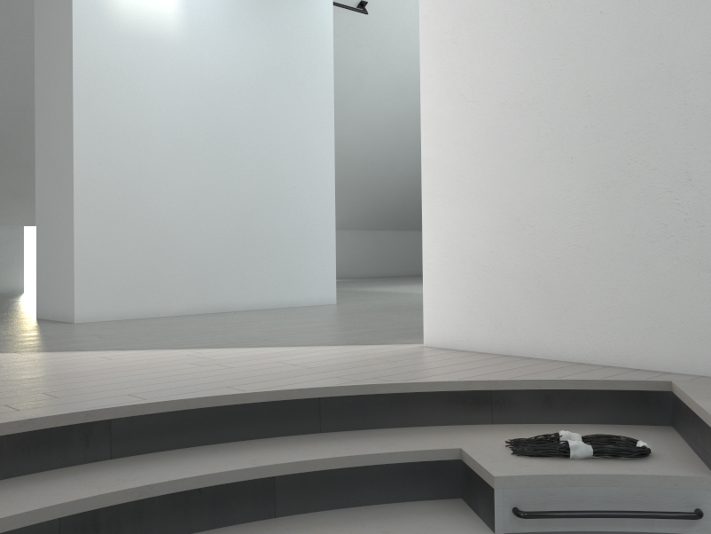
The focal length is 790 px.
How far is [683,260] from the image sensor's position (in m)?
3.24

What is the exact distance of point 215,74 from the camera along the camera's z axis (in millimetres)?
6623

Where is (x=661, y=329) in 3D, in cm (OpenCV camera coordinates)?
(127, 26, 331)

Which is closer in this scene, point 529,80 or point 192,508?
point 192,508

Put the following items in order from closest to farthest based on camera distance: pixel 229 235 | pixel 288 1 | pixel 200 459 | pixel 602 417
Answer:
pixel 200 459 → pixel 602 417 → pixel 229 235 → pixel 288 1

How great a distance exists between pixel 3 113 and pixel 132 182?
3.63m

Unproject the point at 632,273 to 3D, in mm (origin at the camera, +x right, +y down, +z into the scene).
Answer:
(1178, 27, 3391)

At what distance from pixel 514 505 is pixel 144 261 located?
4.38 meters

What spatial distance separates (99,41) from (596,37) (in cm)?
392

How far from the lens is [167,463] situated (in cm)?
257

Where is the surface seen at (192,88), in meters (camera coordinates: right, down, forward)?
(-1.36, -1.49, 6.46)

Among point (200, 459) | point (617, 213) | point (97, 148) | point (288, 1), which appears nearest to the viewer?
point (200, 459)

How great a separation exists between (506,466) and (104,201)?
430cm

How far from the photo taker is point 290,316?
6.24 m

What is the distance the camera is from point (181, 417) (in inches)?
109

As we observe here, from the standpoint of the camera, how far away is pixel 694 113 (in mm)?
3185

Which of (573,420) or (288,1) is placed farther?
(288,1)

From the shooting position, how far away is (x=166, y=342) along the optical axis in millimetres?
4476

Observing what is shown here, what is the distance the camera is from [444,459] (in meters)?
2.75

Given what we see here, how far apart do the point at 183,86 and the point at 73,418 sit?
172 inches

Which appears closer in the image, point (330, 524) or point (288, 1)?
point (330, 524)

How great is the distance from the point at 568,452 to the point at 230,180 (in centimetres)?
468

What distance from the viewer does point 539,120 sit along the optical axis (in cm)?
369
